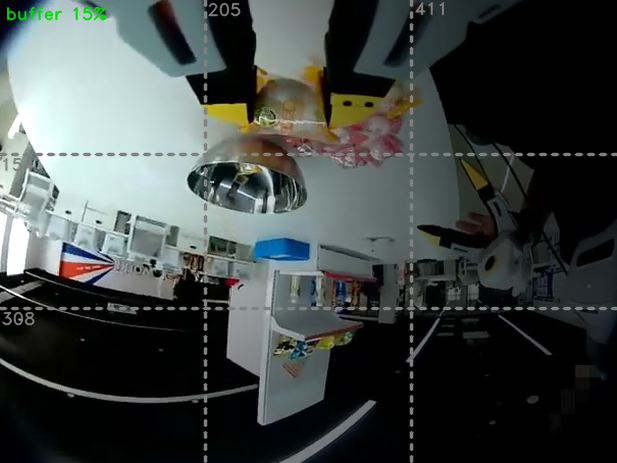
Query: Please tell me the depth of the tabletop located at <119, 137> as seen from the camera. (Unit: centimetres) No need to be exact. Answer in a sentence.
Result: The camera is separated from the tabletop located at <119, 137> by 28 cm.
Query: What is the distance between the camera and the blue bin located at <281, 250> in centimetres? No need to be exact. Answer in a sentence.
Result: The distance between the lens and the blue bin located at <281, 250> is 106 cm.
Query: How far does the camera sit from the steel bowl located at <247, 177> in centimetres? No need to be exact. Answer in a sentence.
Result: The distance between the lens and the steel bowl located at <247, 177> is 38 cm.
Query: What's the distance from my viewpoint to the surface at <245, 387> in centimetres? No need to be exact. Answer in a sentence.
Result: From the viewpoint of this photo, the surface at <245, 387> is 256 cm away.
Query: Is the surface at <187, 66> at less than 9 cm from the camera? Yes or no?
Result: yes
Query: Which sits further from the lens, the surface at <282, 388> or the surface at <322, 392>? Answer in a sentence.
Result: Ranking the surface at <322, 392> and the surface at <282, 388> by depth, the farther comes out as the surface at <322, 392>.
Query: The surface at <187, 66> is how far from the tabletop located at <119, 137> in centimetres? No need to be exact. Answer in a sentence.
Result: The distance of the tabletop located at <119, 137> from the surface at <187, 66> is about 43 cm.
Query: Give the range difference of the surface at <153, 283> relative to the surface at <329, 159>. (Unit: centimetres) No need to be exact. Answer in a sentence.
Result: The surface at <153, 283> is more remote from the camera than the surface at <329, 159> by 578 cm.
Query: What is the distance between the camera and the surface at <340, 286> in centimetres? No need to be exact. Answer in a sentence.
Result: The distance between the camera and the surface at <340, 286> comes out to 135 cm.
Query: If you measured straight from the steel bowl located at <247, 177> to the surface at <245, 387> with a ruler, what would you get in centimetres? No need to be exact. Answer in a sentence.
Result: Going straight from the steel bowl located at <247, 177> to the surface at <245, 387> covers 341 cm.
